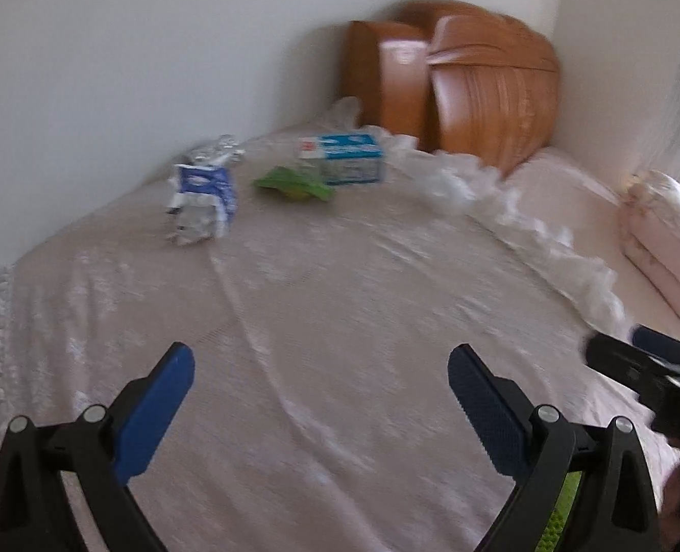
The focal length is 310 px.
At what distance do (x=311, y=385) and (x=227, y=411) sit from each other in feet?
0.23

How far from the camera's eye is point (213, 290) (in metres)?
0.28

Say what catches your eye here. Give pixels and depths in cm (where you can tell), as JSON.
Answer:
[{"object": "green wrapper", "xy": [296, 183], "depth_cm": 34.1}, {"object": "crumpled blue-and-white wrapper", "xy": [204, 197], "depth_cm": 28.7}, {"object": "green mesh basket", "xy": [556, 519]}, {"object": "blue-and-white carton", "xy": [347, 156], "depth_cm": 37.0}]

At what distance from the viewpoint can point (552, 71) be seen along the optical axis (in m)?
0.98

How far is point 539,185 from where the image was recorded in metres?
1.05

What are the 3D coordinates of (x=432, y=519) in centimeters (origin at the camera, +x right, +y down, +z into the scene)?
(7.1, 17.8, 17.3)

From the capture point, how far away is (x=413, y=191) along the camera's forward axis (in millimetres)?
393

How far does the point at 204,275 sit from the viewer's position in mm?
291

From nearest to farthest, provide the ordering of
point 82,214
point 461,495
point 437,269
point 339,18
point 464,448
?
point 461,495 → point 464,448 → point 437,269 → point 82,214 → point 339,18

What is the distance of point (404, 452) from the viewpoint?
0.676 ft

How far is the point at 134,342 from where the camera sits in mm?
237

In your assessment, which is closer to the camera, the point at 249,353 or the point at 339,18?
the point at 249,353

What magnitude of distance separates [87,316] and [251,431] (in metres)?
0.21

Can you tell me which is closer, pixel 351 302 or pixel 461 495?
pixel 461 495

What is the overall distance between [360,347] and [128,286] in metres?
0.24

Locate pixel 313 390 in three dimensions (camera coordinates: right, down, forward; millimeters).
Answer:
(-20, 89, 233)

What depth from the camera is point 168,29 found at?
0.890 ft

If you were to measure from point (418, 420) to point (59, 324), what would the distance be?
0.36 metres
